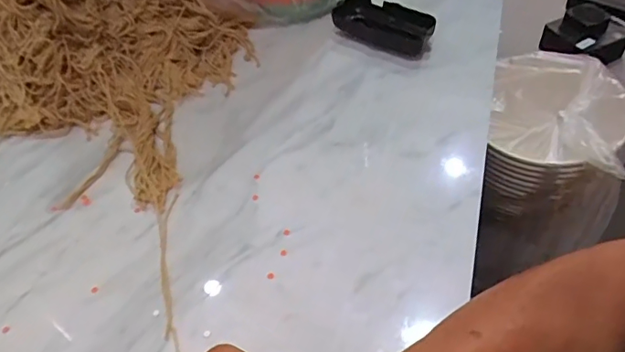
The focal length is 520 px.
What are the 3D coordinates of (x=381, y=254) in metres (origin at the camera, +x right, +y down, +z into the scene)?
(0.055, 0.062, 0.405)

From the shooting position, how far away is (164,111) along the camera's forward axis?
0.52 metres

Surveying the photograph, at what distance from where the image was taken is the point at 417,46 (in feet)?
1.79

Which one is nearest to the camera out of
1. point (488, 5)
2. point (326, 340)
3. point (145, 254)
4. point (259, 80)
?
point (326, 340)

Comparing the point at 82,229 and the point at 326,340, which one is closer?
the point at 326,340

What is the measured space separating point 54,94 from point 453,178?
0.38 metres

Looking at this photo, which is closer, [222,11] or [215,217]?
[215,217]

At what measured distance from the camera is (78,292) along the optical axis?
40.5 cm

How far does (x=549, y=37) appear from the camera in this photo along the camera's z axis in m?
0.64

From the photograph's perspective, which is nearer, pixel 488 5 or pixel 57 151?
pixel 57 151

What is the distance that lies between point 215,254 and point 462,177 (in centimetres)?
21.7

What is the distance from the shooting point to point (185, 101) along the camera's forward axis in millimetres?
531

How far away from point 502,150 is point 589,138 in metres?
0.08

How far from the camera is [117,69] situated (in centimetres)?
53.6

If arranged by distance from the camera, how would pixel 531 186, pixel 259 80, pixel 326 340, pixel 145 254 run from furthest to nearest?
pixel 259 80 → pixel 531 186 → pixel 145 254 → pixel 326 340

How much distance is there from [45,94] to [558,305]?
0.48 meters

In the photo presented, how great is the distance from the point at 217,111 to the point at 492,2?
35.3cm

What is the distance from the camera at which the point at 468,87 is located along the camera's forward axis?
1.725 feet

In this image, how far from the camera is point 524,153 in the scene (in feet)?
1.55

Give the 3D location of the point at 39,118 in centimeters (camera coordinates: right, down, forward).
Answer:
(-25.8, -5.4, 50.9)

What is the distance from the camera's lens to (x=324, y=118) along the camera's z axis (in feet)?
1.63

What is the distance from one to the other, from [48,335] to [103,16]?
326 mm

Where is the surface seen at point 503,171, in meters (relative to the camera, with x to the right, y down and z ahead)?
(0.188, -0.004, 0.499)
